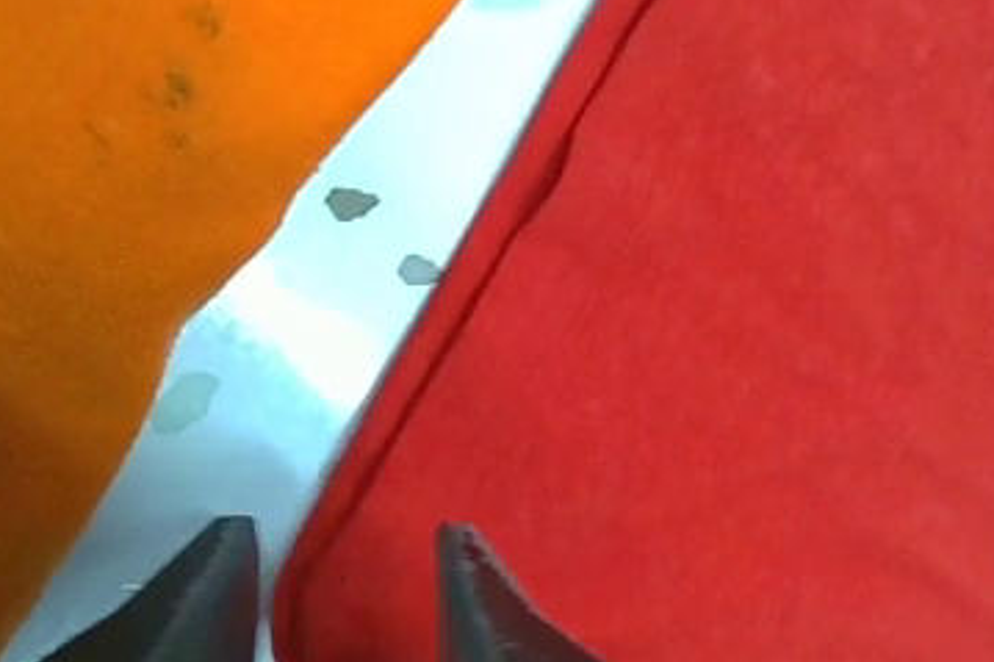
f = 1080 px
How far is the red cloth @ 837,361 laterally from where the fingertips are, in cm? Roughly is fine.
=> 10 cm right
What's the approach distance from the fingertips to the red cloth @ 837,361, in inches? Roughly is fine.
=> Approx. 3 in
